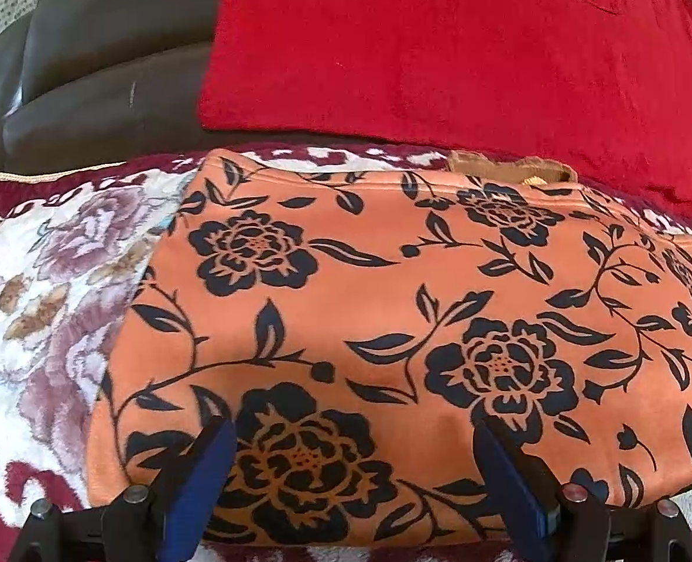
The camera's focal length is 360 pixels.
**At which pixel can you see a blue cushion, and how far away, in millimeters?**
not in frame

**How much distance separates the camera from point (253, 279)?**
roughly 187 millimetres

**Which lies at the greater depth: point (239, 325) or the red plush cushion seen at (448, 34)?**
the red plush cushion seen at (448, 34)

